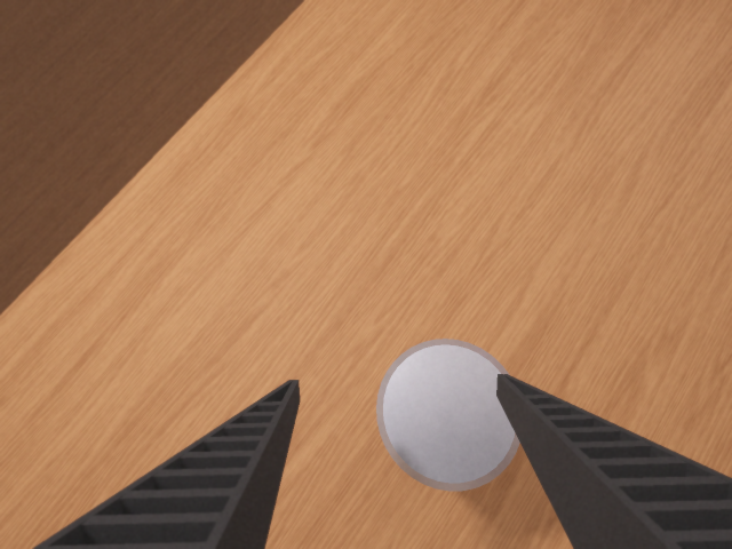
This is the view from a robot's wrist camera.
In this image, is the can less than 10 centimetres from the tips of the fingers? Format: JSON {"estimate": true}
Robot, is the spot at x=398, y=301 under 40 centimetres from your finger tips? Format: JSON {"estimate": true}
Along the approach vector, what's the offset from the TCP to the spot at x=649, y=326 (cm)? Format: JSON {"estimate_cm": 14.9}
The spot at x=458, y=359: how far in front of the fingers, along the direction the hand points (cm)? Format: JSON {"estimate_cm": 5.8}
In image terms, is the spot at x=649, y=326 left of the end effector? Format: JSON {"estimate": false}
